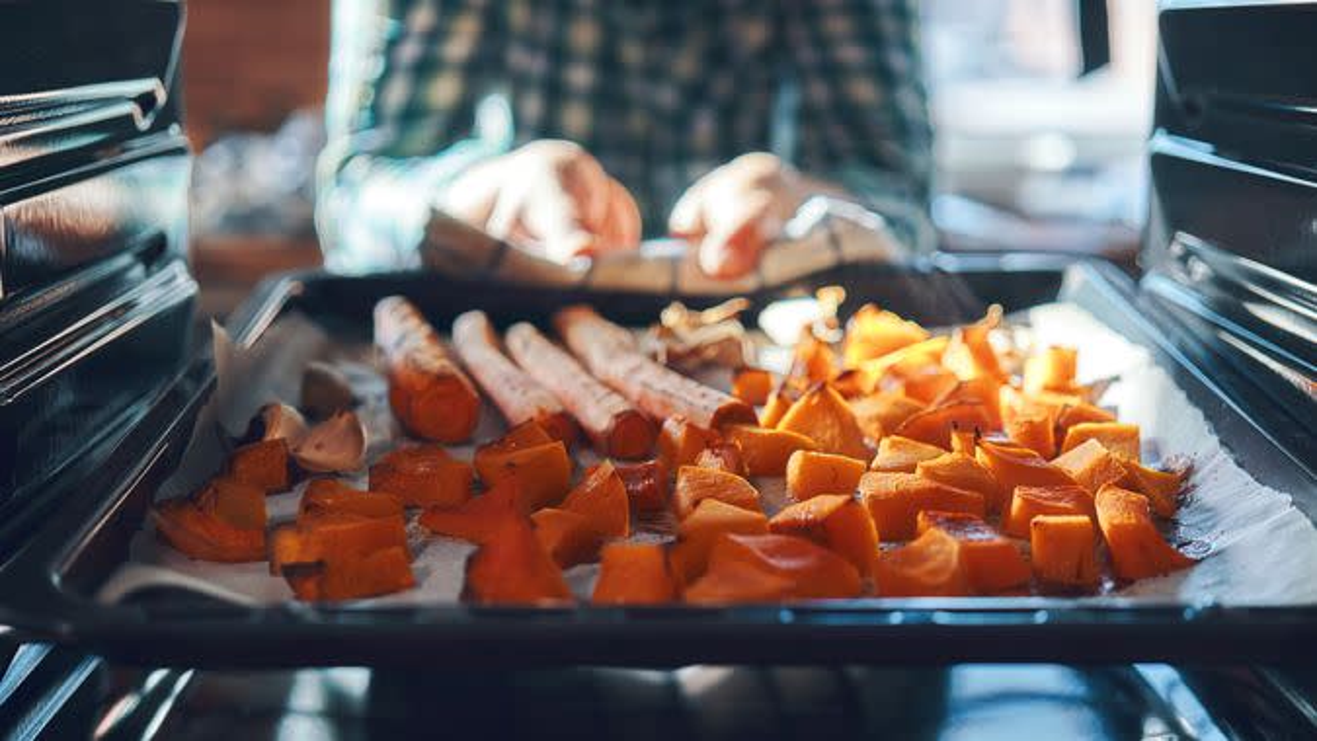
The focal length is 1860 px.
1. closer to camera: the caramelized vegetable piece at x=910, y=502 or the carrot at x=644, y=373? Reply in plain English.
Between the caramelized vegetable piece at x=910, y=502 and the carrot at x=644, y=373, the one that comes first in depth is the caramelized vegetable piece.
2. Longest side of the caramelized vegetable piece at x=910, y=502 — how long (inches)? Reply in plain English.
The maximum extent of the caramelized vegetable piece at x=910, y=502 is roughly 1.5 inches.
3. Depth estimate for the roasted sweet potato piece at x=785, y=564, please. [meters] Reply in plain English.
The estimated depth of the roasted sweet potato piece at x=785, y=564 from the camera is 0.561 meters.
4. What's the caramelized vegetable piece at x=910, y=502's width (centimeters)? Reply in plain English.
The estimated width of the caramelized vegetable piece at x=910, y=502 is 2.1 centimeters.
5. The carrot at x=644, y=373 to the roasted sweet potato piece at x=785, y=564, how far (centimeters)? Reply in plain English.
Between the carrot at x=644, y=373 and the roasted sweet potato piece at x=785, y=564, the distance is 20.4 centimeters.
